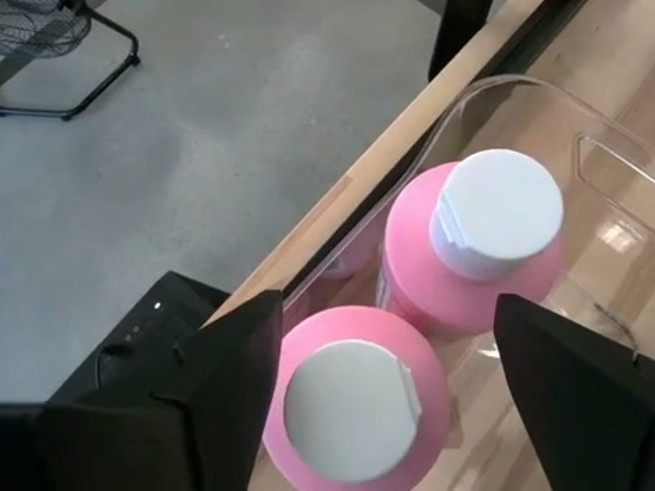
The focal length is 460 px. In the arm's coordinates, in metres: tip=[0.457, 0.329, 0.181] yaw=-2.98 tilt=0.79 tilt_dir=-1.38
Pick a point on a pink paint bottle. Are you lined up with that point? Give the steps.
Pink paint bottle: pixel (470, 250)
Going straight down, the gripper lands at: (390, 334)
Gap right in the picture ≈ 0.017 m
Gap up in the picture ≈ 0.011 m
Picture right, in the arm's axes = (cos(yaw), sin(yaw)) = (cos(-2.98), sin(-2.98)) = (-0.987, -0.161)
Picture up, in the arm's axes = (-sin(yaw), cos(yaw)) = (0.161, -0.987)
Move = gap right × picture right + gap up × picture up = 0.017 × (-0.987, -0.161) + 0.011 × (0.161, -0.987) = (-0.015, -0.014) m
Goal = tip + move = (0.457, 0.329) + (-0.015, -0.014) = (0.442, 0.315) m
Length of the move = √((-0.015)² + (-0.014)²) = 0.021 m
Lined up (within 0.02 m)? 0.021 ≥ 0.02, so no
